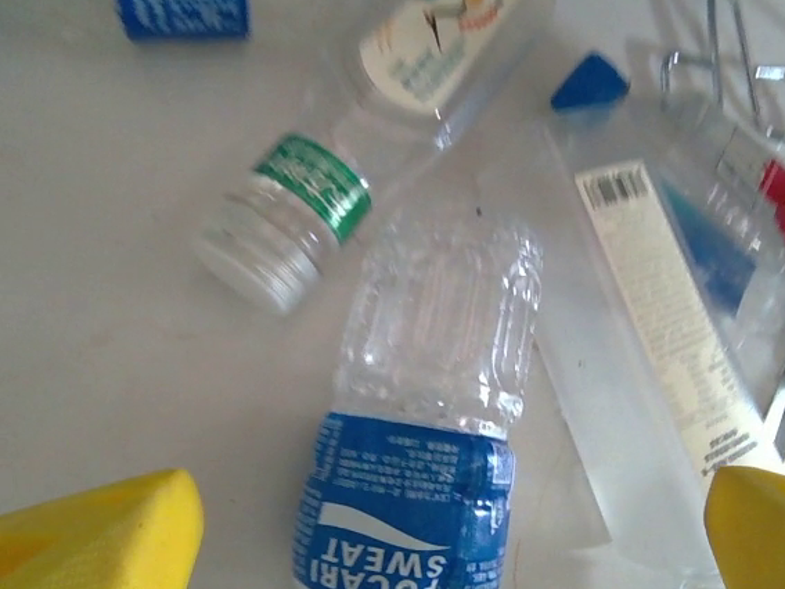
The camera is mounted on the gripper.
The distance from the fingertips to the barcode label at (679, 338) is 0.127 meters.
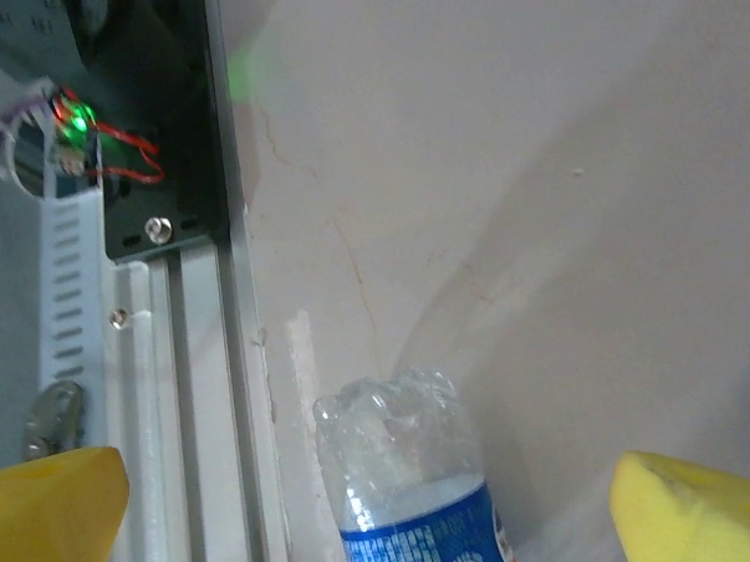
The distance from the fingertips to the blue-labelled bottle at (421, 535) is 0.070 meters.
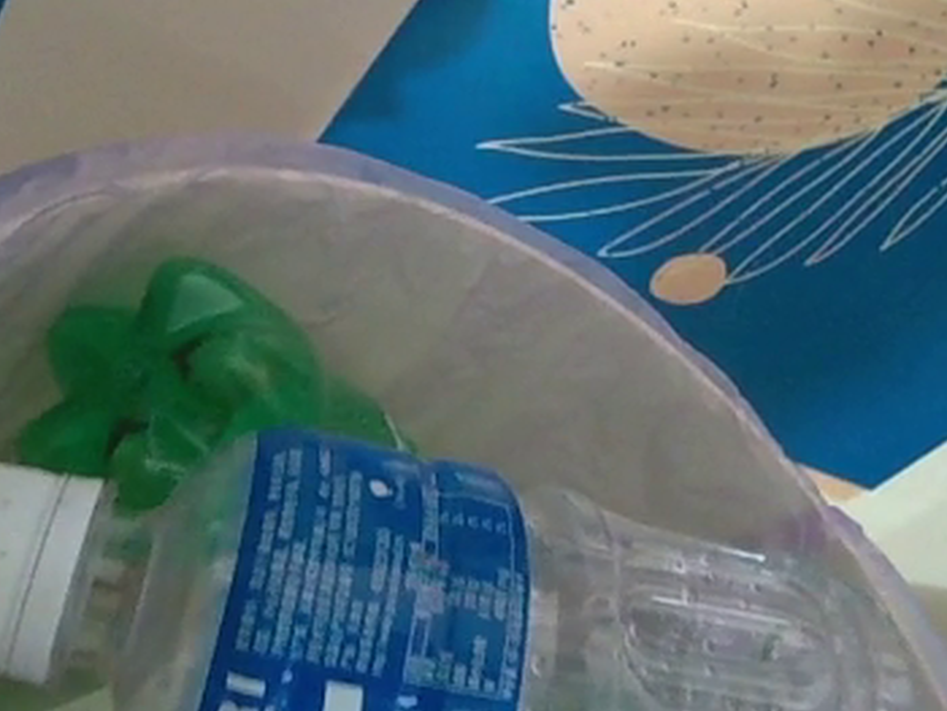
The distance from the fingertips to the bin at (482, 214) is 0.183 meters.
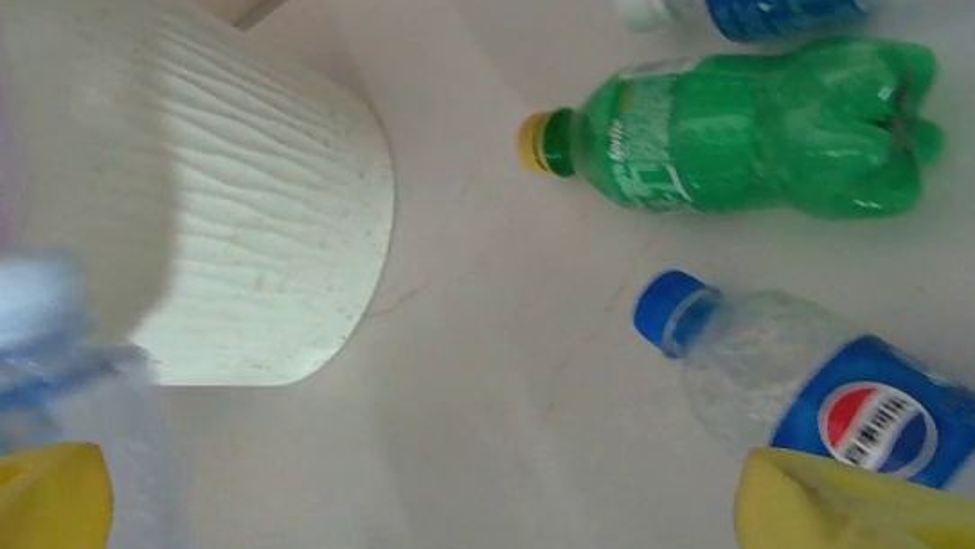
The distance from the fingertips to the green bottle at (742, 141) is 0.189 meters.
